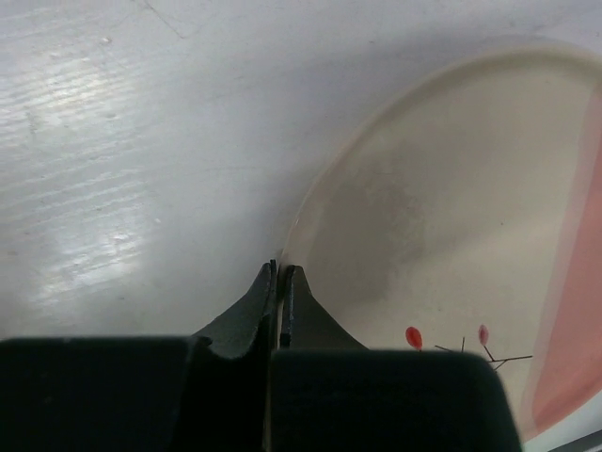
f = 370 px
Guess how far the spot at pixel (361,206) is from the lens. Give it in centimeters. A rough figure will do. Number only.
16
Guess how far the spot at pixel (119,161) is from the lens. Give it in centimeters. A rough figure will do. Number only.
13
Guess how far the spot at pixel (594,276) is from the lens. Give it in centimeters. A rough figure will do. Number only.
20
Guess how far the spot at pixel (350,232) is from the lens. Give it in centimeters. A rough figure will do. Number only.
16
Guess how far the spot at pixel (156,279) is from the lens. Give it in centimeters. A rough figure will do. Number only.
15
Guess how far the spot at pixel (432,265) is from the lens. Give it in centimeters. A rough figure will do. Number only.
17
